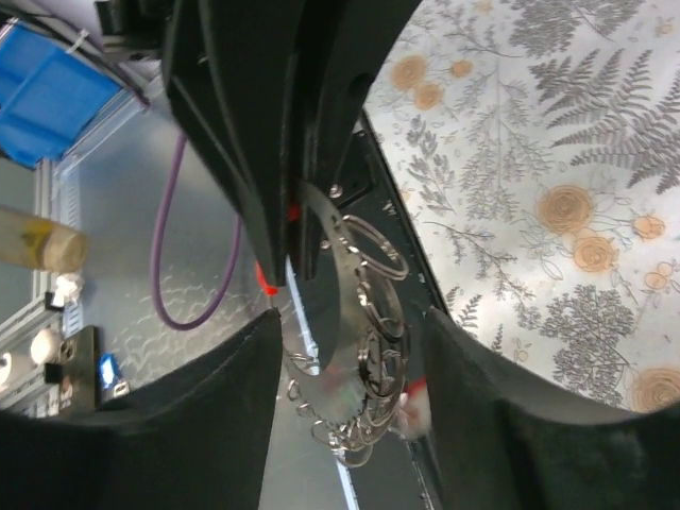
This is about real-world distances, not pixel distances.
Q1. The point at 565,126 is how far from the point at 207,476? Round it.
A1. roughly 38 centimetres

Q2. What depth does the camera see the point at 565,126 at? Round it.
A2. roughly 36 centimetres

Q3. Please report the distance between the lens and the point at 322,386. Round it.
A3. roughly 18 centimetres

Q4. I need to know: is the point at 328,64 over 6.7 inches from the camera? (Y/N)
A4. N

